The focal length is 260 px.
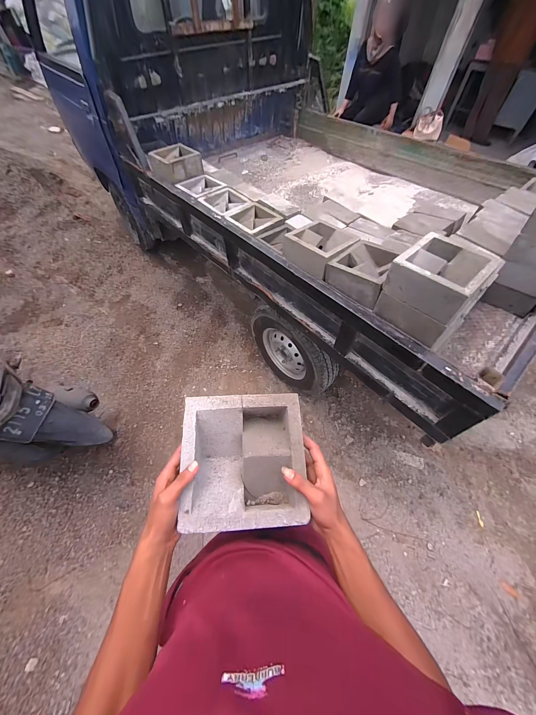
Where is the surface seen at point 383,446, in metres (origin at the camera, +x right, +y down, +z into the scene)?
(0.662, 0.513, 1.499)

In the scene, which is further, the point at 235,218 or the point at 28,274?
the point at 28,274

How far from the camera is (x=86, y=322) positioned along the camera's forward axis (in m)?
1.925

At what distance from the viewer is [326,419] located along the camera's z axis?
1.589 m

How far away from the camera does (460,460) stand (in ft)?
4.746

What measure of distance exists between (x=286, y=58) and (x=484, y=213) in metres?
1.672

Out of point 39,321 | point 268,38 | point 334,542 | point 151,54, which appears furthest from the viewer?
point 39,321

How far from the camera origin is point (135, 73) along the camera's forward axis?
1.315 metres

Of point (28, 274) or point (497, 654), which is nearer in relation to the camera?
point (497, 654)

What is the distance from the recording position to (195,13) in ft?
4.129

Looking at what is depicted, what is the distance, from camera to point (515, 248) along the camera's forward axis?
0.930 metres

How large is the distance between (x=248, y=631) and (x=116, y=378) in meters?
1.741

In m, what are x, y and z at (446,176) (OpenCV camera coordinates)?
(1.063, -1.076, 1.551)

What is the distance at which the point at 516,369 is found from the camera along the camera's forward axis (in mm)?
682

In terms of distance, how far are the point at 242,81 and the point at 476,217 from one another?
1.638 meters

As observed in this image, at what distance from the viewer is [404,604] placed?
1.106 m

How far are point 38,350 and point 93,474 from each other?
3.386ft

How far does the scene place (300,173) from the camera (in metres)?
1.827

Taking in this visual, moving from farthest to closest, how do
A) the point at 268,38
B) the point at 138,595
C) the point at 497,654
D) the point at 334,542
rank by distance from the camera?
the point at 268,38 > the point at 497,654 > the point at 334,542 > the point at 138,595

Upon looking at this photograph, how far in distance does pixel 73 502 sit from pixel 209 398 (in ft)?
4.465

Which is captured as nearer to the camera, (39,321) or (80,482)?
(80,482)

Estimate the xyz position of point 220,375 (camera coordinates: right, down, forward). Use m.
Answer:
(-0.317, 0.120, 1.737)

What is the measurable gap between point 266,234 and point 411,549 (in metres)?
1.584
